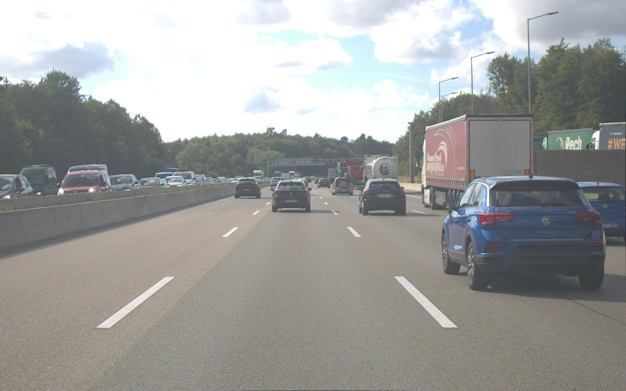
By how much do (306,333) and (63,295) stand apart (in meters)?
4.73

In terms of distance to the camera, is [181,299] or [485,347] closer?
[485,347]

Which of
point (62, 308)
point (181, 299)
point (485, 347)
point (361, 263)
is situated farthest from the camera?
point (361, 263)

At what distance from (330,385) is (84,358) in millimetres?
2398

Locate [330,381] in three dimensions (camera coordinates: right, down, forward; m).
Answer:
(0.15, 1.43, 8.49)

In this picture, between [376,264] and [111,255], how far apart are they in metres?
5.50

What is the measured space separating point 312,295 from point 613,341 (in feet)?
15.6

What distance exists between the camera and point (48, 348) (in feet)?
32.7

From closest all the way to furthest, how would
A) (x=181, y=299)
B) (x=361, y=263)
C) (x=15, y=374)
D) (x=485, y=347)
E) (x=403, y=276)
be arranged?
(x=15, y=374), (x=485, y=347), (x=181, y=299), (x=403, y=276), (x=361, y=263)

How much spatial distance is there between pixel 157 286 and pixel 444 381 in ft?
25.7

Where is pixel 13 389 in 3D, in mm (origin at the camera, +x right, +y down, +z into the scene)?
(-2149, 1426, 8083)

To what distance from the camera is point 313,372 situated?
28.9ft

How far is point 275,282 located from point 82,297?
3069 mm

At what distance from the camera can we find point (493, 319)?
1200cm

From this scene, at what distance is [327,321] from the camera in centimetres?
1182

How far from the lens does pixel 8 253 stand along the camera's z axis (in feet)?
73.5

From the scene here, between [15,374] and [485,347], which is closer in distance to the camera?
[15,374]

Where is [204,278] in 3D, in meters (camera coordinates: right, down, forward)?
(-1.61, 1.31, 16.98)

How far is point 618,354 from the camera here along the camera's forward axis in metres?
9.68

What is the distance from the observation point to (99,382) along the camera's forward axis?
27.5 feet

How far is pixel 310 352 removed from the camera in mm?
9906

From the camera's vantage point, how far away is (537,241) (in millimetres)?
13161

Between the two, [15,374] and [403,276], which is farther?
[403,276]
